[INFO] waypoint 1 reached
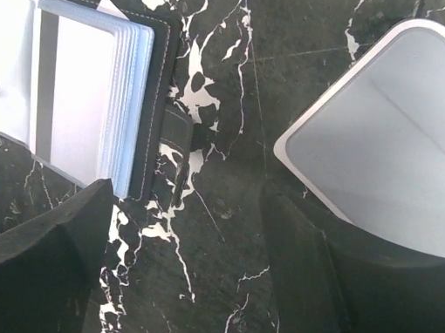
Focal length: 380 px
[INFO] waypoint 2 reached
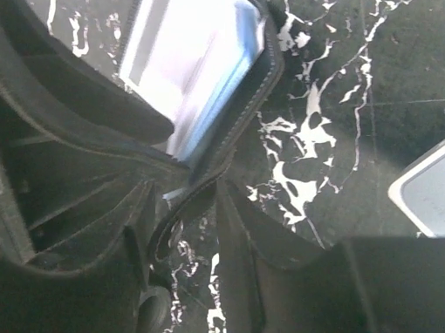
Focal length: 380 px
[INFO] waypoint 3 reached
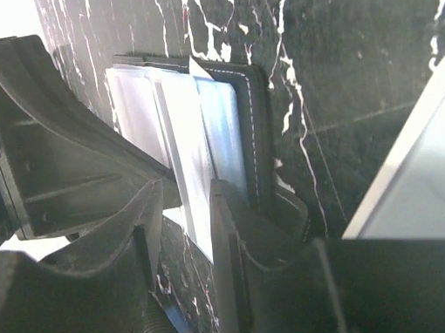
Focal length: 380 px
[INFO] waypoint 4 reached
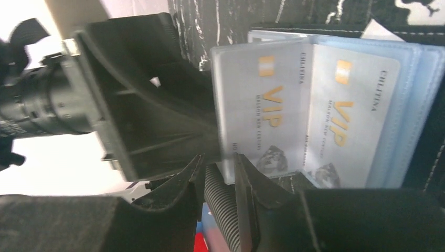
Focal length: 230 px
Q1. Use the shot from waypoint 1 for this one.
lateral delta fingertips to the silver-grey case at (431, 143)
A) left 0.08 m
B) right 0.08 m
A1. B)

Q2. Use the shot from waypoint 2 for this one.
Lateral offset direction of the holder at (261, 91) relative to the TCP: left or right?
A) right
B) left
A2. A)

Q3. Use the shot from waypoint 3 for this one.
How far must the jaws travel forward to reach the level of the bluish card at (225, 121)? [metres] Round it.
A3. 0.01 m

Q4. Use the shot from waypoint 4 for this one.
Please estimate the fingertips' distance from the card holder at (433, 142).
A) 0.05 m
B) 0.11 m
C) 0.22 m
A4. B)

